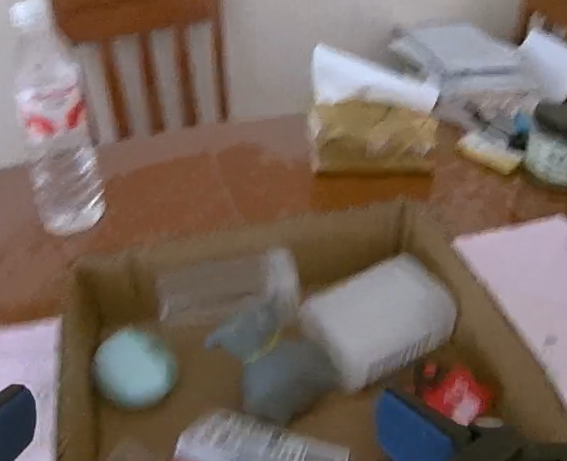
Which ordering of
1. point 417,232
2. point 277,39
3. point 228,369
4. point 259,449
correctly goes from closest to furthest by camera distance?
point 259,449 → point 228,369 → point 417,232 → point 277,39

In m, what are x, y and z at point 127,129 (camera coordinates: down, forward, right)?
(-0.244, 1.197, -0.363)

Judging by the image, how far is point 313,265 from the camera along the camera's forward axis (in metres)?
0.390

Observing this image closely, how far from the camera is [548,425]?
240mm

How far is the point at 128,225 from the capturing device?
48.8cm

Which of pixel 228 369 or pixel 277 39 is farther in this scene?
pixel 277 39

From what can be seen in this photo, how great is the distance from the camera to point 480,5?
1.385 m

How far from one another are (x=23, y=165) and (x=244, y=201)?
29.4 centimetres

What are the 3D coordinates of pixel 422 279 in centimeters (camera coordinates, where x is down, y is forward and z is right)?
(3.0, 33.4, 9.1)

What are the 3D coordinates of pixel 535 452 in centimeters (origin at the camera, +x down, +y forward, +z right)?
(4.1, 8.6, 5.0)

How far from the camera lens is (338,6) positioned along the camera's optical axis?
126.8cm

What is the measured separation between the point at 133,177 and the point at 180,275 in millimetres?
255

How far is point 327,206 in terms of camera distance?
1.667 feet

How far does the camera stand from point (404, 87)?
1.589 ft

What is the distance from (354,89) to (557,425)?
37.8 cm

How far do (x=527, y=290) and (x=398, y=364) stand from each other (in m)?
0.171

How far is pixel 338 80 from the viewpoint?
0.517m

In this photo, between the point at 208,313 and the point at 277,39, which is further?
the point at 277,39

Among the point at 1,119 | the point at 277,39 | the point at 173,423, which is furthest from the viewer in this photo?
the point at 277,39

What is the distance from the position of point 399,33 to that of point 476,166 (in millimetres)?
896

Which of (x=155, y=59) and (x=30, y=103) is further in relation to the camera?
(x=155, y=59)

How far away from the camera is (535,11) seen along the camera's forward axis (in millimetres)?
1284

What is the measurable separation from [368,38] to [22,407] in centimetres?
138.2
